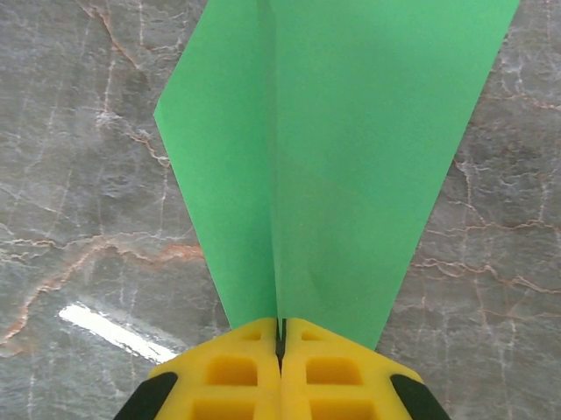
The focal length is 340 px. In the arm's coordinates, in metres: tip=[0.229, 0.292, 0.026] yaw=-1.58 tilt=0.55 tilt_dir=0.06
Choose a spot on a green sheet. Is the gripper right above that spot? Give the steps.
Green sheet: at (312, 117)
Spot straight below the gripper: (286, 324)
Error right in the picture: about 0.008 m
Error up in the picture: about 0.065 m
Picture right, in the arm's axes = (cos(yaw), sin(yaw)) = (cos(-1.58), sin(-1.58)) = (-0.009, -1.000)
Picture up, in the arm's axes = (-sin(yaw), cos(yaw)) = (1.000, -0.009)
Move = error right * picture right + error up * picture up = 0.008 * (-0.009, -1.000) + 0.065 * (1.000, -0.009) = (0.065, -0.009) m
New position = tip + move = (0.229, 0.292) + (0.065, -0.009) = (0.294, 0.283) m
Length of the move = sqrt(0.065^2 + (-0.009)^2) = 0.066 m
Lined up (within 0.02 m)? 0.066 >= 0.02, so no
